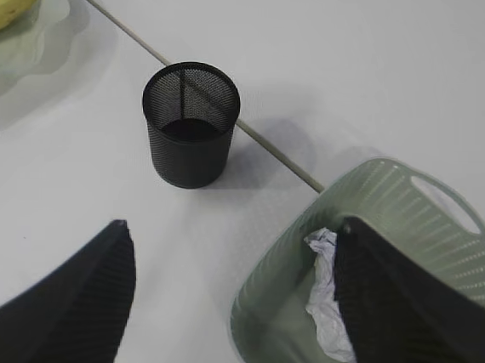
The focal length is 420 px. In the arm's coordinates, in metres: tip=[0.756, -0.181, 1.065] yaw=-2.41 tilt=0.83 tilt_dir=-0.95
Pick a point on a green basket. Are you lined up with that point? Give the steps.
Green basket: at (272, 326)
Where the gripper would land if it went straight down: (191, 291)
Gap right in the picture ≈ 0.069 m
Gap up in the picture ≈ -0.030 m
Picture right, in the arm's axes = (cos(yaw), sin(yaw)) = (cos(-2.41), sin(-2.41)) = (-0.744, -0.668)
Picture up, in the arm's axes = (-sin(yaw), cos(yaw)) = (0.668, -0.744)
Move = gap right × picture right + gap up × picture up = 0.069 × (-0.744, -0.668) + (-0.030) × (0.668, -0.744) = (-0.071, -0.024) m
Target = tip + move = (0.756, -0.181) + (-0.071, -0.024) = (0.685, -0.205) m
Length of the move = √((-0.071)² + (-0.024)²) = 0.075 m
Lined up (within 0.02 m)? 0.075 ≥ 0.02, so no
